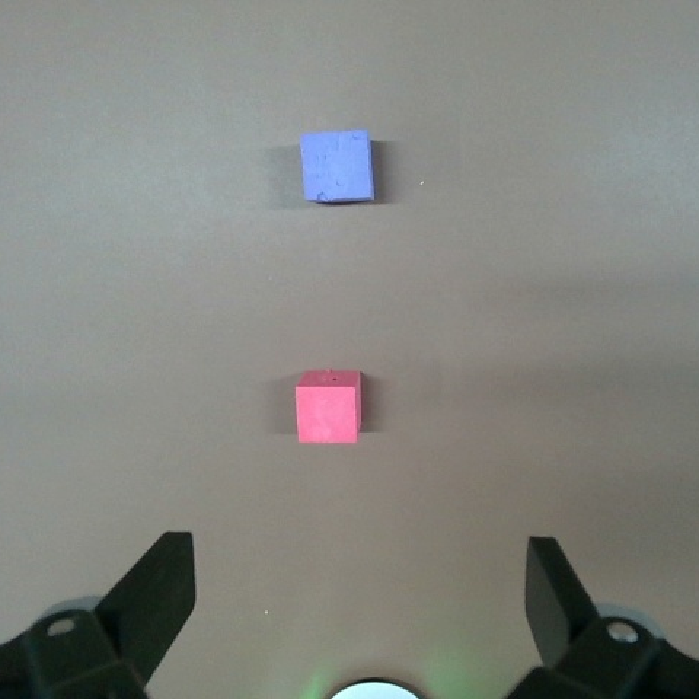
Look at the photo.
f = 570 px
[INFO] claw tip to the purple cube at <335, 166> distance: 42.0 cm
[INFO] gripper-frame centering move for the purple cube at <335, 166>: Left: 4.5 cm; up: 20.2 cm
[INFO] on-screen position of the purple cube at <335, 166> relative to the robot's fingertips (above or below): Above
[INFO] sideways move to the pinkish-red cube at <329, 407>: Left: 5.6 cm
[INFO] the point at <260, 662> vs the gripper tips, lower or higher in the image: Lower
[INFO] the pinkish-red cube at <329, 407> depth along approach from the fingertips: 39.7 cm
